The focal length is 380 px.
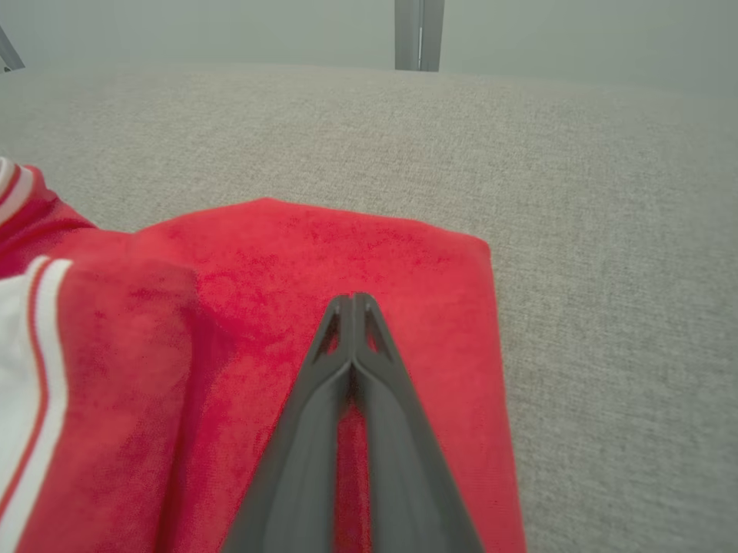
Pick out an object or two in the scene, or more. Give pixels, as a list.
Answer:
- red cloth (307, 254)

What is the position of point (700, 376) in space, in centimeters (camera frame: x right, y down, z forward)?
(11.1, 3.4, 13.2)

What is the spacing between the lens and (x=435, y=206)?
0.19m

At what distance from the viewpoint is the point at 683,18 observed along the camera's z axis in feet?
1.56

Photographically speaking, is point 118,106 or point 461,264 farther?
point 118,106

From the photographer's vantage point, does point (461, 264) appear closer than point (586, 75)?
Yes

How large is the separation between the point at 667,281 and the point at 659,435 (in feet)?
0.22

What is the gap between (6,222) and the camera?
12.9 centimetres

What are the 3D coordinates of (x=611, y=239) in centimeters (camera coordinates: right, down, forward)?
(10.6, -1.6, 17.3)

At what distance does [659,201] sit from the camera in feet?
0.62

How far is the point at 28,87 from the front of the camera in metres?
0.36

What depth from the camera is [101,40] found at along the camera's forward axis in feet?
2.42

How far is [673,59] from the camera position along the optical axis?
0.51 metres

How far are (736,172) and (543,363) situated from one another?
0.17m

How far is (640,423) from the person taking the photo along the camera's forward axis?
0.12 m

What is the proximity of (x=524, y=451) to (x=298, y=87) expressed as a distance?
0.951 ft

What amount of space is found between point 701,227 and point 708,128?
0.366ft

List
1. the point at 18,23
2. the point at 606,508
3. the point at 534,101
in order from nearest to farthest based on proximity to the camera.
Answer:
the point at 606,508 < the point at 534,101 < the point at 18,23
